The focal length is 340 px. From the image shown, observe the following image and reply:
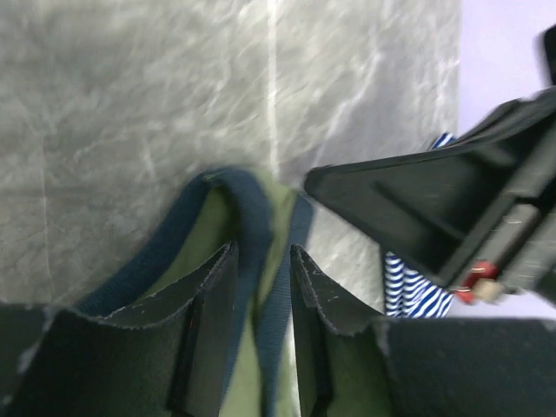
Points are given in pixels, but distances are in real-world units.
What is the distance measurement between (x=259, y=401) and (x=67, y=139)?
0.580 ft

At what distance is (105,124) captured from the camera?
0.119m

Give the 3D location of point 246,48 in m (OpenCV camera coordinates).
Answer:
(-0.015, -0.079, 0.164)

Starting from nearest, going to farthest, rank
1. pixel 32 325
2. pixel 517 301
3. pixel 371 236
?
pixel 32 325 → pixel 371 236 → pixel 517 301

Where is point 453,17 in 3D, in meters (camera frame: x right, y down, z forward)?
(0.213, -0.232, 0.404)

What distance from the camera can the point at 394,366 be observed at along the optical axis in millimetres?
31

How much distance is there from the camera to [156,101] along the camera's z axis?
0.133 meters

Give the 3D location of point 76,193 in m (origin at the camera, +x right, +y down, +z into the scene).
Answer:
(-0.068, -0.006, 0.115)

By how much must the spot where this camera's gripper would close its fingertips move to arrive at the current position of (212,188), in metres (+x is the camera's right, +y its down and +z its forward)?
(-0.023, -0.028, 0.005)

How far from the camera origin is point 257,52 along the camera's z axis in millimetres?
170

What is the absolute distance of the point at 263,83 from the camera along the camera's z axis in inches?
6.91

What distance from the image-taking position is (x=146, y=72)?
128 mm

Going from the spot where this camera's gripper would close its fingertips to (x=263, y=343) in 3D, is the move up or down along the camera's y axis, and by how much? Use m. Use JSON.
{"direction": "down", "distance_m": 0.057}

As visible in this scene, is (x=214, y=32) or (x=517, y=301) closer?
(x=214, y=32)

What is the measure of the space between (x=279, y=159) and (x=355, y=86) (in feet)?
0.326

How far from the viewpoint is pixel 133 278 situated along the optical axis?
0.431 feet

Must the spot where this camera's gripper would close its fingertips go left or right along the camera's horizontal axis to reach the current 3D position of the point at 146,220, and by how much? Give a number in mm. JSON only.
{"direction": "left", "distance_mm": 46}

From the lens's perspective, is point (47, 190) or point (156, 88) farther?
point (156, 88)

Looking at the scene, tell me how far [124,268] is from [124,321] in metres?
0.070

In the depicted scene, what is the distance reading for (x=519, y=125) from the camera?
0.460ft

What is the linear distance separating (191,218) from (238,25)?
0.304ft

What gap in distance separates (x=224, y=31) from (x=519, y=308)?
0.620 metres

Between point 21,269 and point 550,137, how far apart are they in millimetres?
199

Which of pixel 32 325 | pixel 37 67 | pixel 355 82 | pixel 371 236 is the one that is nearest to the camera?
pixel 32 325

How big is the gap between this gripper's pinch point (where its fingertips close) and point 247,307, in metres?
0.044

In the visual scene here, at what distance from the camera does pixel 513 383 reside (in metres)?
0.030
